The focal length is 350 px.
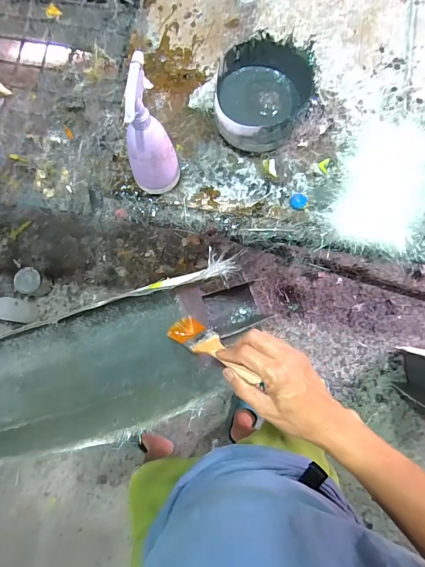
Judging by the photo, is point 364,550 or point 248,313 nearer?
point 364,550

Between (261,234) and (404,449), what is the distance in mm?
1108

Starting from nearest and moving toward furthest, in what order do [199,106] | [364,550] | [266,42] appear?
[364,550]
[266,42]
[199,106]

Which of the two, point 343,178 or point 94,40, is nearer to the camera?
point 343,178

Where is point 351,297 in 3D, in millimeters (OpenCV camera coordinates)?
(530, 53, 1323)

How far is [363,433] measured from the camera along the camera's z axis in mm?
353

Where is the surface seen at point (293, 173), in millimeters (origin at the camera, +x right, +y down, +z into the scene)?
(154, -209, 659)

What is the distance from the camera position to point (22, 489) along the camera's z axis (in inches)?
49.76

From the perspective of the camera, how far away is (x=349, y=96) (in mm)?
682

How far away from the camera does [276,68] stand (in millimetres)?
630

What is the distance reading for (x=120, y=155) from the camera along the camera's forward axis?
66.7cm

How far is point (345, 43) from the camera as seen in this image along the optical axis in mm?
692

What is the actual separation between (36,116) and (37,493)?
1.273 metres

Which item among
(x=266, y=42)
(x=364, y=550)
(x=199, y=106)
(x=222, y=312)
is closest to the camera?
(x=364, y=550)

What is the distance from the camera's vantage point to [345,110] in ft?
2.215

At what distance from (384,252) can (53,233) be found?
124.8 cm

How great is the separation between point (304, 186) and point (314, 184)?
20 millimetres

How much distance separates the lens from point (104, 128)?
0.697m

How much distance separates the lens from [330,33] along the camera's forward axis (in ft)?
2.271

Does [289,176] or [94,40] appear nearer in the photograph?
[289,176]

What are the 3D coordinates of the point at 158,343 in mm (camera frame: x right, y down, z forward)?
(-73, 82, 471)

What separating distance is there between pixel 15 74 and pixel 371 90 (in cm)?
72.2

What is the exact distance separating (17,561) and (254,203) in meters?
1.510
